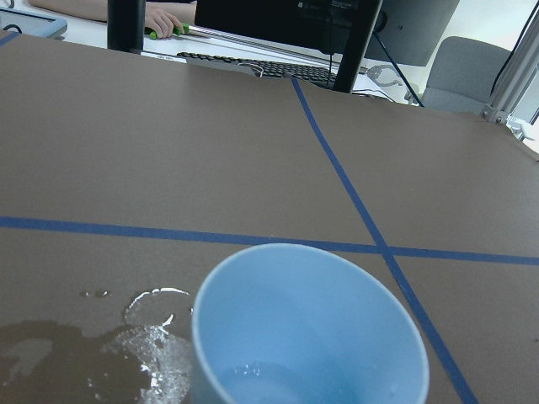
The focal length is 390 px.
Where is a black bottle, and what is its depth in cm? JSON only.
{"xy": [126, 13], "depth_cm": 75.0}
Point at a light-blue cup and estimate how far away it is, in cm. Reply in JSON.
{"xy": [295, 326], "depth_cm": 17.4}
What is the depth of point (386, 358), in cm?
14.1
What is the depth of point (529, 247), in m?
0.371
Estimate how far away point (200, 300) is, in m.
0.123
